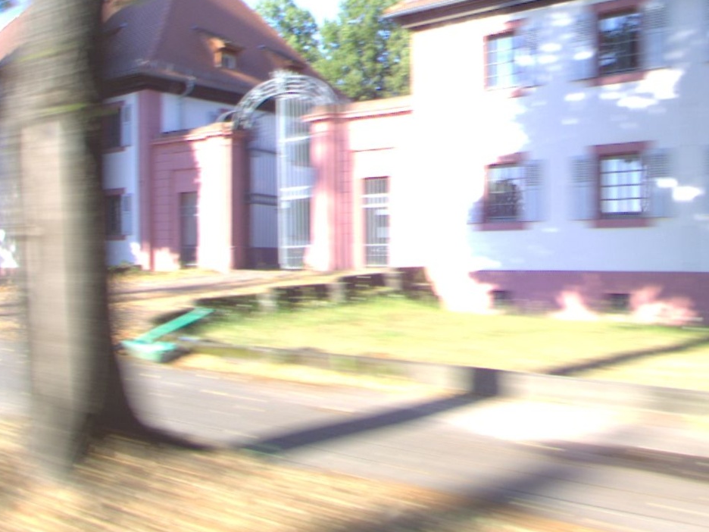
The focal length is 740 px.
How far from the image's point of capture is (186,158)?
85.4 ft

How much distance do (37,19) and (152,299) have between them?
12556mm

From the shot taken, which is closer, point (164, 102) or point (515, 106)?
point (515, 106)

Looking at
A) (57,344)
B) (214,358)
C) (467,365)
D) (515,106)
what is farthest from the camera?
(515,106)

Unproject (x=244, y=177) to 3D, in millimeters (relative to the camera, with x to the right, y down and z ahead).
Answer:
(-3368, -2719, 24845)

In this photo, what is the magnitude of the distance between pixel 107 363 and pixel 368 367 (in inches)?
147

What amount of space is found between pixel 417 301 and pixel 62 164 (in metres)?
11.5

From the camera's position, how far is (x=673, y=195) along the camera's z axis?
14274 mm

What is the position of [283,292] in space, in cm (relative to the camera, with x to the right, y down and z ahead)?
(-131, 49, 1519)

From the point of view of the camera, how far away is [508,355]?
352 inches

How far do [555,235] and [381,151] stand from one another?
594 centimetres

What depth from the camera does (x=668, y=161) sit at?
46.8ft

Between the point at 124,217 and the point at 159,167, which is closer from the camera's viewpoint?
the point at 124,217

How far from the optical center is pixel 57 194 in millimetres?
4527

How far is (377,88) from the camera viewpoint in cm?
4242

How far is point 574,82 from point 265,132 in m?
16.7

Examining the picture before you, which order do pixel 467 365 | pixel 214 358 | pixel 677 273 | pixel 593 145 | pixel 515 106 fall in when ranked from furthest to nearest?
pixel 515 106, pixel 593 145, pixel 677 273, pixel 214 358, pixel 467 365

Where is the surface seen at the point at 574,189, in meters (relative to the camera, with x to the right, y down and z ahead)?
(4.81, -1.62, 15.75)

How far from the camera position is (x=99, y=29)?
4538 millimetres

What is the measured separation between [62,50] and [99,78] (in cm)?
22

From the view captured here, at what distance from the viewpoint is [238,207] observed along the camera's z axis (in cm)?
2453

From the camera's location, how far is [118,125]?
15.4 ft

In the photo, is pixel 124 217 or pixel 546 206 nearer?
pixel 124 217
